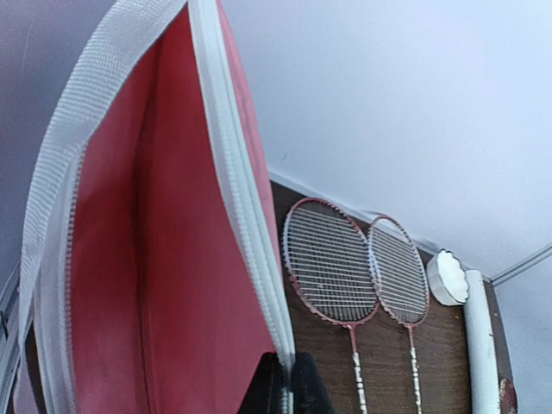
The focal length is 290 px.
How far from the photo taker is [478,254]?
72.8cm

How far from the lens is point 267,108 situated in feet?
1.453

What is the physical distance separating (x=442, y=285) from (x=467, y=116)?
34.9 cm

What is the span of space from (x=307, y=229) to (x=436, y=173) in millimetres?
289

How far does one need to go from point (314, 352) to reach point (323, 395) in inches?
13.35

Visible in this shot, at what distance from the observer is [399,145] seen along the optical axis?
18.84 inches

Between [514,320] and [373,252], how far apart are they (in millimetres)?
693

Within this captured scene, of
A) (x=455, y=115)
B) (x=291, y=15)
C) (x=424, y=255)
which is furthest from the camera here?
(x=424, y=255)

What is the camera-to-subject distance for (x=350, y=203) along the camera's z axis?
1.961ft

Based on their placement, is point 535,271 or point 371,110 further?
point 535,271

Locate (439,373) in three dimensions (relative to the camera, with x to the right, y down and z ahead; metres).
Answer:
(0.310, 0.313, 0.463)

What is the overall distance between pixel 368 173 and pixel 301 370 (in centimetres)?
50.0

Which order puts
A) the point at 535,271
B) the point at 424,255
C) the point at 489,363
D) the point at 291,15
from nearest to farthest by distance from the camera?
the point at 291,15 < the point at 489,363 < the point at 424,255 < the point at 535,271

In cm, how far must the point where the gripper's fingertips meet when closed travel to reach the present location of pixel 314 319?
32.7

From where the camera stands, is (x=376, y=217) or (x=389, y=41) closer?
(x=389, y=41)

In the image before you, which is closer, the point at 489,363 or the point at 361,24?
the point at 361,24

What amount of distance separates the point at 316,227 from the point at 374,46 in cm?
30.6

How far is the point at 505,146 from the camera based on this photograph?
0.443 metres

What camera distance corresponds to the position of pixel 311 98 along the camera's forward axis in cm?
42.6

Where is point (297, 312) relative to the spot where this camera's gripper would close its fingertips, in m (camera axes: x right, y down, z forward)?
(0.018, 0.083, 0.300)

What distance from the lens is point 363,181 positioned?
55.2 centimetres

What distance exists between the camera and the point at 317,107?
437mm

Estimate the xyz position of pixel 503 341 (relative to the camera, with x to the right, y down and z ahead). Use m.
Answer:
(0.674, 0.384, 0.657)

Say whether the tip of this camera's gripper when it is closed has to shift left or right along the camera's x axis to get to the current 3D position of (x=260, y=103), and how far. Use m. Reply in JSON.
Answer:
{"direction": "left", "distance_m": 0.038}

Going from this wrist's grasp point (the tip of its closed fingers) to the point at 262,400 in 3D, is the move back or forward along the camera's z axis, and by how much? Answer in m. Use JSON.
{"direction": "back", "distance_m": 0.029}

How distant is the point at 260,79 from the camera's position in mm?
404

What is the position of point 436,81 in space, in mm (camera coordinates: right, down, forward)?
(238, -209, 376)
